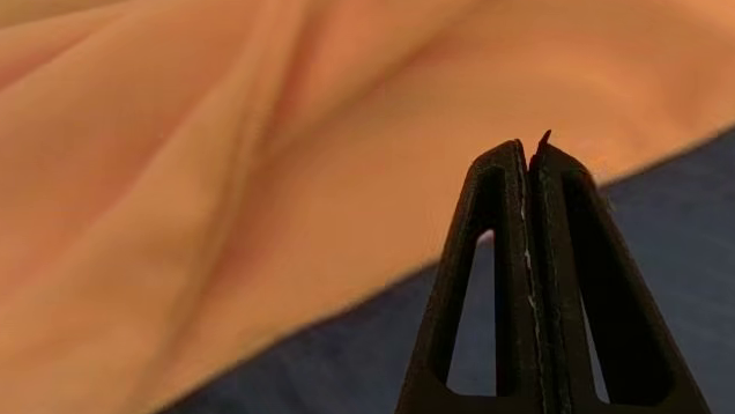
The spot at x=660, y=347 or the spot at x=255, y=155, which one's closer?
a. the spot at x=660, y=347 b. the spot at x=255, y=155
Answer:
a
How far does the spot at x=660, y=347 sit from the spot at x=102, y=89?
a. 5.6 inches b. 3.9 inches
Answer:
b
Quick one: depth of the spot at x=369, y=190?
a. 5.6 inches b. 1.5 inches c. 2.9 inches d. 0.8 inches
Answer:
a
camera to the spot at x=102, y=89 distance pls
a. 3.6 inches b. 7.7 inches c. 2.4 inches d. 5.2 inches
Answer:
d
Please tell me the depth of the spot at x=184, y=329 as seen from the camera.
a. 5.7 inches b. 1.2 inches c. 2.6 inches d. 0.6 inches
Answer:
a
